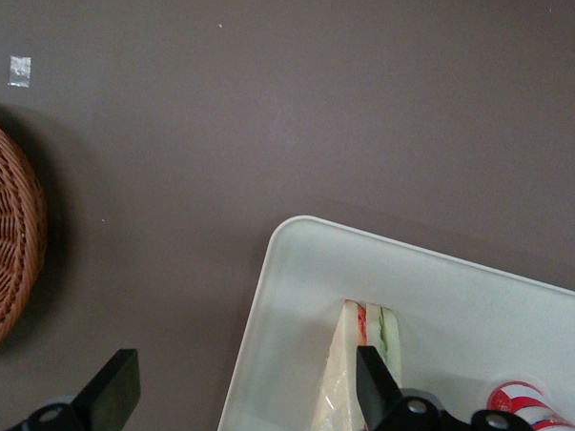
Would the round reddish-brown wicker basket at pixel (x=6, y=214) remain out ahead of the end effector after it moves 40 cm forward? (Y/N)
N
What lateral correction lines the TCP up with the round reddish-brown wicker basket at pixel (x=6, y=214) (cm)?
24.8 cm left.
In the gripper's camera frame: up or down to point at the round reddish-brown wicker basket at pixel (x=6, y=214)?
It has to go up to point at the round reddish-brown wicker basket at pixel (x=6, y=214).
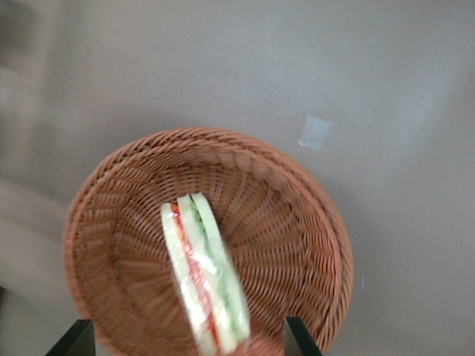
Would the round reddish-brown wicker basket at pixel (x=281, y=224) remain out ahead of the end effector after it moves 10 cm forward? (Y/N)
Y
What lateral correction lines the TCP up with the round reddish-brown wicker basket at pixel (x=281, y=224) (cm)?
8.6 cm right.
